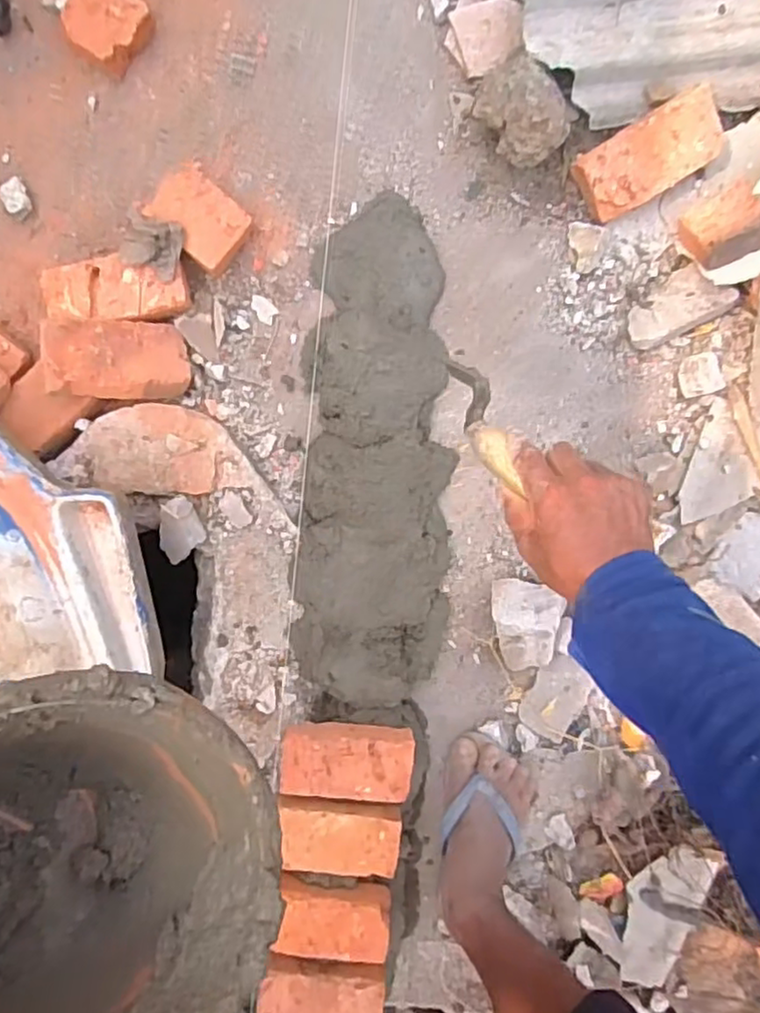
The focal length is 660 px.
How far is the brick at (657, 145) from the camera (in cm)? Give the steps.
Endpoints: (582, 197), (718, 113)
Physical size ≈ 19.2 cm
Size in pixels = √((718 - 582)² + (197 - 113)²) = 160 px
Distance from the camera = focal length × physical size / size in pixels = 660 × 19.2 / 160 = 79.2 cm
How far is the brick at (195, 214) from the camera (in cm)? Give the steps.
Endpoints: (160, 181), (237, 250)
Physical size ≈ 12.3 cm
Size in pixels = √((237 - 160)² + (250 - 181)²) = 103 px
Distance from the camera = focal length × physical size / size in pixels = 660 × 12.3 / 103 = 78.8 cm
